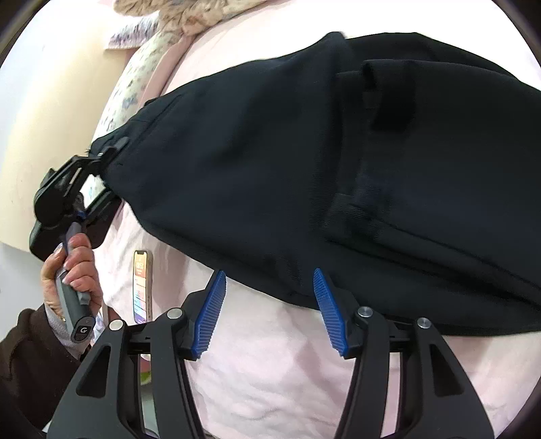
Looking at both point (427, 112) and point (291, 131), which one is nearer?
point (427, 112)

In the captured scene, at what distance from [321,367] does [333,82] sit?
0.242m

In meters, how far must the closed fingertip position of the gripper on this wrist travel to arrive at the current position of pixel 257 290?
0.069

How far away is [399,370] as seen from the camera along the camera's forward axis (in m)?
0.106

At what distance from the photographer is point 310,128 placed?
0.521 feet

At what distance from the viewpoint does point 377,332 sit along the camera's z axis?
0.061 m

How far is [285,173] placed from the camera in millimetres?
171

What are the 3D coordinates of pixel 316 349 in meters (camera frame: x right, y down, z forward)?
(0.038, 0.107, 0.148)

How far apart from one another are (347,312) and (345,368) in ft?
0.333

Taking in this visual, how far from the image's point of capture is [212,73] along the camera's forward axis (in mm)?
308

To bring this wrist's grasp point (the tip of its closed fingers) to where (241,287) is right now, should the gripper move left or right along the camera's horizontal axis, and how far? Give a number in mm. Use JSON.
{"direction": "left", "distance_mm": 31}

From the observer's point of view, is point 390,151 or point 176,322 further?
point 390,151

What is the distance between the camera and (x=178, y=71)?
408mm

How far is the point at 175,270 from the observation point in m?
0.270

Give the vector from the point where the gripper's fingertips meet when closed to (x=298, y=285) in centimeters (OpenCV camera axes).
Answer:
(1.9, 1.4, 2.6)

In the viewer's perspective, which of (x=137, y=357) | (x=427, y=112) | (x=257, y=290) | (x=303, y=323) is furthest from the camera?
(x=257, y=290)

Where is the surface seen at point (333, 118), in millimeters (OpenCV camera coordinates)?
(50, -81, 147)

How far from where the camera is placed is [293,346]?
0.524 feet

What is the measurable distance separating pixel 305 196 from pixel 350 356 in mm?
121

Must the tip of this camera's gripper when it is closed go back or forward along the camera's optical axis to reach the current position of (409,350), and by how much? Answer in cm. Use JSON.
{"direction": "back", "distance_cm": 7.4}

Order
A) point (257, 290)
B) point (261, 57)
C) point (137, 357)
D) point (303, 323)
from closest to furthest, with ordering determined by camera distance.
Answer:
1. point (137, 357)
2. point (303, 323)
3. point (257, 290)
4. point (261, 57)

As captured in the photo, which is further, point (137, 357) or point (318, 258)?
point (318, 258)

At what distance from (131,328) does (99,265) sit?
28.86 inches

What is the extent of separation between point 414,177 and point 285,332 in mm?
162

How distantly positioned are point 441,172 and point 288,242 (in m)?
0.127

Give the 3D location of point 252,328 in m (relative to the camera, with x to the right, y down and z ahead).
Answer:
(-0.019, 0.106, 0.186)

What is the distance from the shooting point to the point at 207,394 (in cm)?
21.3
